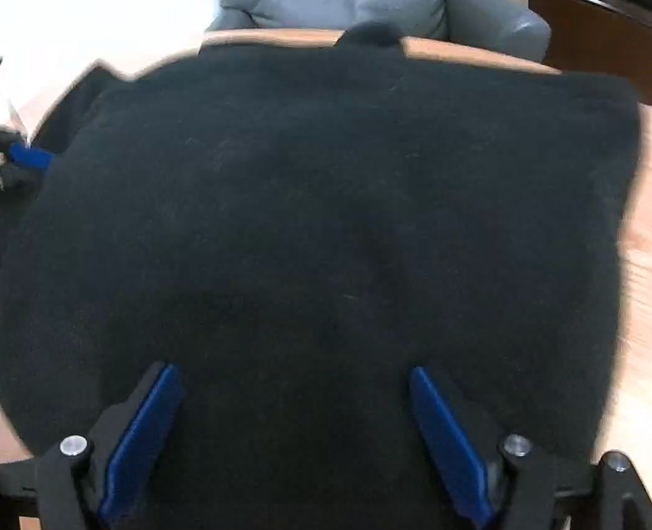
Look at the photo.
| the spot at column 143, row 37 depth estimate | 81.6 centimetres. |
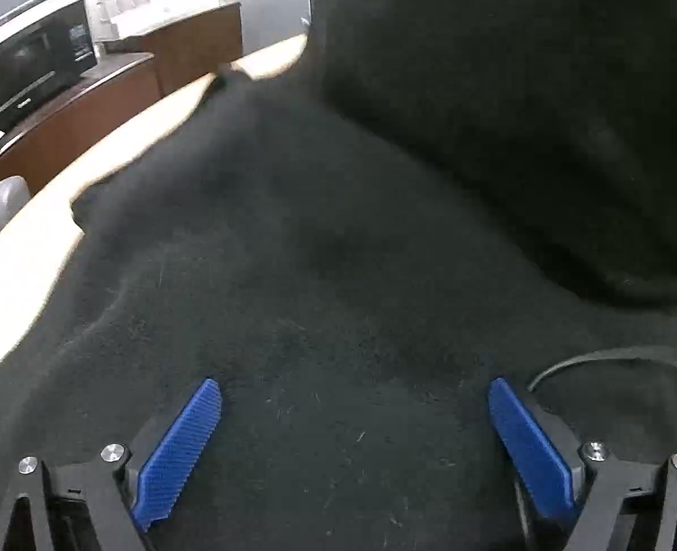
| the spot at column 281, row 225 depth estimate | 15.3 centimetres. |
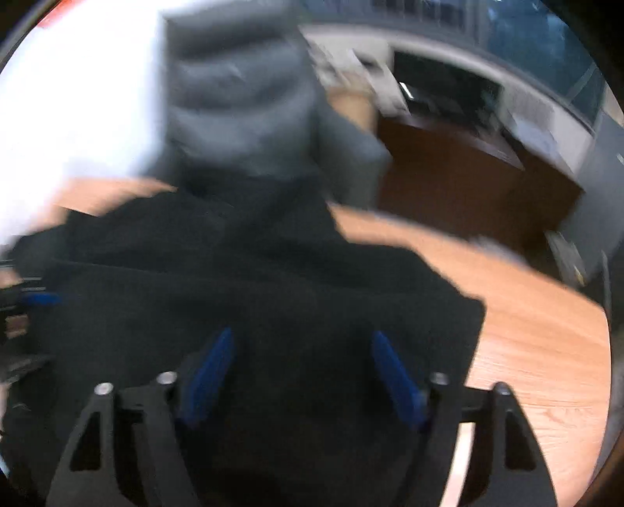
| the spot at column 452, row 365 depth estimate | 12.2 centimetres. |
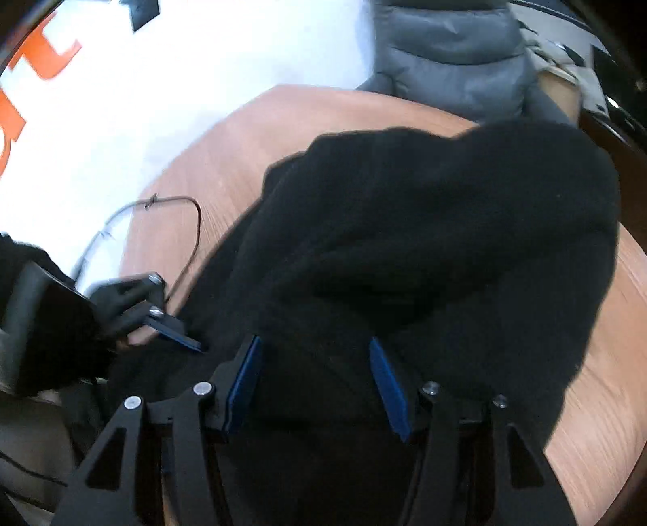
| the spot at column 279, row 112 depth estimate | 47.9 centimetres. |
